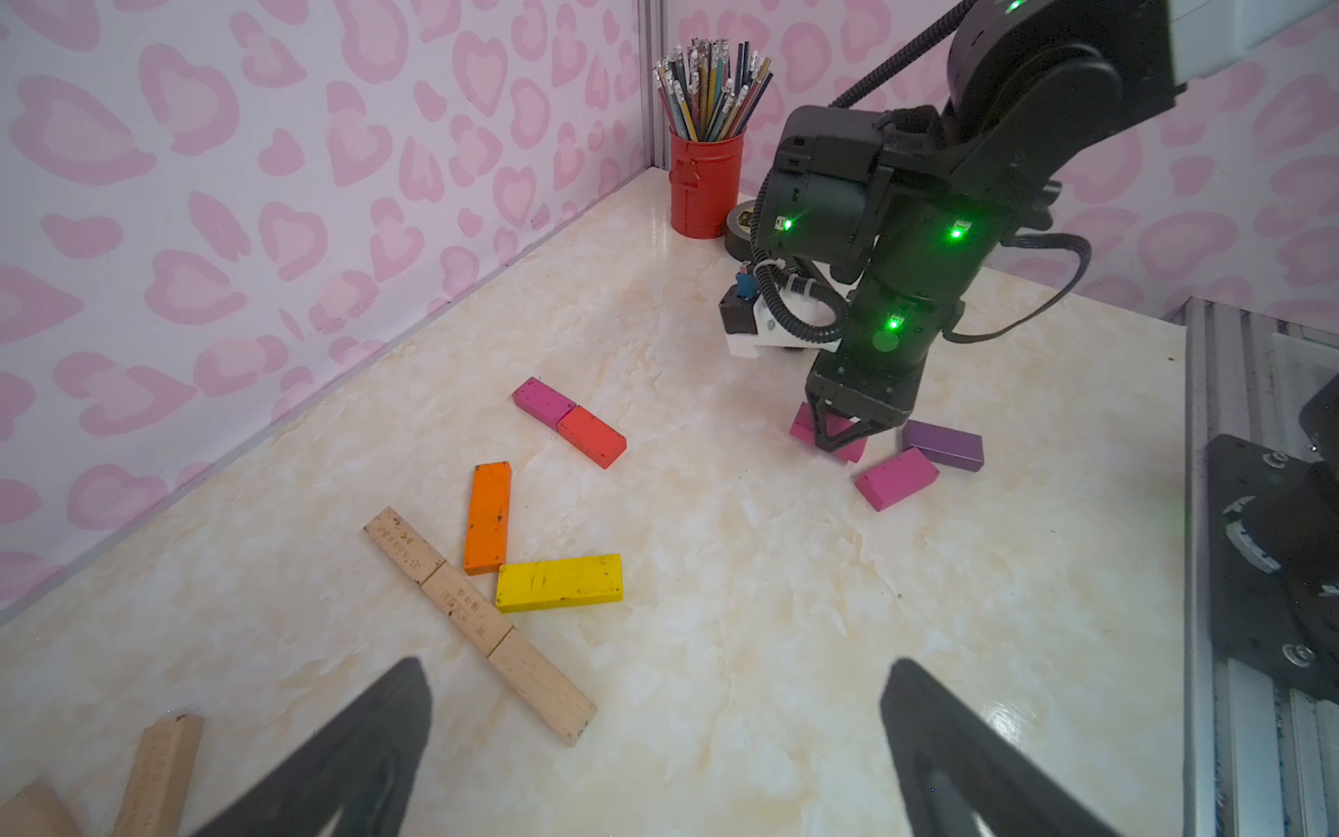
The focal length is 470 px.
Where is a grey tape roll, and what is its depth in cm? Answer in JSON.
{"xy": [736, 222], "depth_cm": 59.0}
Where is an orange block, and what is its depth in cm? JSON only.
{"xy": [490, 501], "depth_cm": 38.4}
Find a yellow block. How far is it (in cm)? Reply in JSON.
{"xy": [541, 585], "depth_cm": 34.0}
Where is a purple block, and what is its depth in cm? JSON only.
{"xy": [946, 446], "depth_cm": 39.7}
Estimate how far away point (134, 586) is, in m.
0.367
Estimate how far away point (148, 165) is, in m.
0.351
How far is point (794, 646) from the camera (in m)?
0.322
